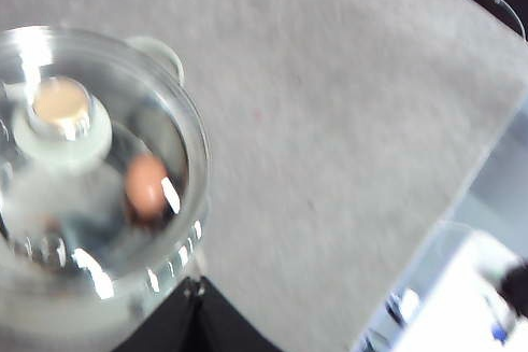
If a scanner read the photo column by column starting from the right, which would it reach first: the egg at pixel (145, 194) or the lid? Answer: The egg.
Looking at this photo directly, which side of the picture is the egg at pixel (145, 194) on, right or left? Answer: Left.
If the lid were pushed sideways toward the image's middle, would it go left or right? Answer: Right.
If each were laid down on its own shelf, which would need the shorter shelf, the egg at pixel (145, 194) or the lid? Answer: The egg.
